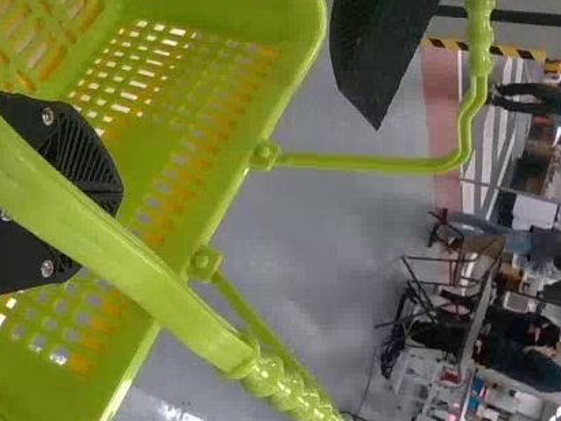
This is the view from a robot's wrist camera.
The range from the camera to the spot at pixel (447, 263) is 5.74 metres.
The camera is separated from the spot at pixel (342, 262) by 3.44 metres.
Measured in 3D, the distance from the spot at pixel (447, 263) to the spot at pixel (158, 19) is 5.67 metres.
Of the spot at pixel (158, 19) and the spot at pixel (428, 183), the shallower in depth is the spot at pixel (158, 19).
As the crow flies, the spot at pixel (403, 240) to the spot at pixel (26, 42) is 4.41 metres.
The z-distance from the camera to the spot at pixel (26, 42) is 0.39 metres.
Looking through the camera, the spot at pixel (56, 341) is about 0.33 metres away.
